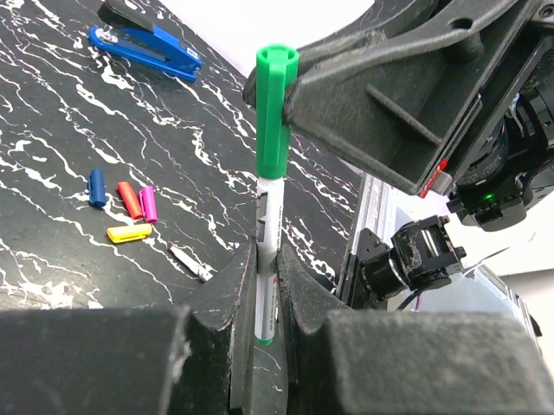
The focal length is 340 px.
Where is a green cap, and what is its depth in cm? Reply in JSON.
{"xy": [275, 60], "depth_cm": 9.7}
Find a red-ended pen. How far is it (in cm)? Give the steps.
Pixel: (127, 194)
Edge pixels: (122, 182), (139, 218)
Size in pixels = √((139 - 122)² + (218 - 182)²) = 40 px
Real size ≈ 4.3 cm
Depth = focal length × real size / size in pixels = 340 × 4.3 / 40 = 36.5 cm
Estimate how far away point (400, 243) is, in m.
0.454
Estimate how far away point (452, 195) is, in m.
0.278
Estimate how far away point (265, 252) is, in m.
0.139
